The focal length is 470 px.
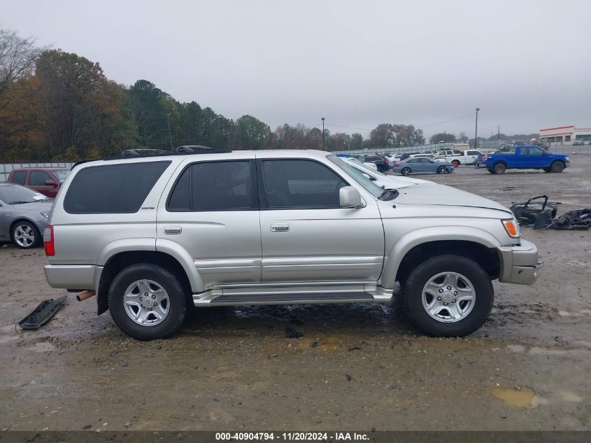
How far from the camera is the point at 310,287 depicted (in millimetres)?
4762

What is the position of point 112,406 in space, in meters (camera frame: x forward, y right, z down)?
(3.71, -1.44, 1.46)

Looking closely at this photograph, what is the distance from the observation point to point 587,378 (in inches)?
151

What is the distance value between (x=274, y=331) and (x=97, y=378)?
181 cm

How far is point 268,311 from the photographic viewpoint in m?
5.81

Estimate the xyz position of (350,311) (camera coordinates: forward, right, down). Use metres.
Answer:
(5.72, 0.67, 1.09)

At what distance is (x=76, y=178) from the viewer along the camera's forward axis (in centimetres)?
507

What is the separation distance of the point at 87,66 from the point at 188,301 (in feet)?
158

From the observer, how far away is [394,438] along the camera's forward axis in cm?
316

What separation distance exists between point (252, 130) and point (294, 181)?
61379 millimetres

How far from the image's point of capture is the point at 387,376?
400 cm

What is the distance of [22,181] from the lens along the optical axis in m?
15.7

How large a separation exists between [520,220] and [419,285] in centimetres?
748

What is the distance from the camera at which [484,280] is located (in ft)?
15.0

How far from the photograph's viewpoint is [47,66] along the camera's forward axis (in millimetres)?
43844

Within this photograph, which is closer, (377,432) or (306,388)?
(377,432)

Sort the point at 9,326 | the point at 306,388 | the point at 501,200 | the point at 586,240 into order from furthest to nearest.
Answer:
the point at 501,200 → the point at 586,240 → the point at 9,326 → the point at 306,388

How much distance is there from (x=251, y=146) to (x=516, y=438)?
51.9m

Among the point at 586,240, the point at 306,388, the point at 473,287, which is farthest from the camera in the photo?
the point at 586,240

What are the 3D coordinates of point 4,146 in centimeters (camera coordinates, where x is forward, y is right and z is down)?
(4238, -2631, -677)

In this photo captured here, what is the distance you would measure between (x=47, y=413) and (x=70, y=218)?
1980 mm

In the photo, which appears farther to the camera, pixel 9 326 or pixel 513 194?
pixel 513 194

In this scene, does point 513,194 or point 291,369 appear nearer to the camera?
point 291,369
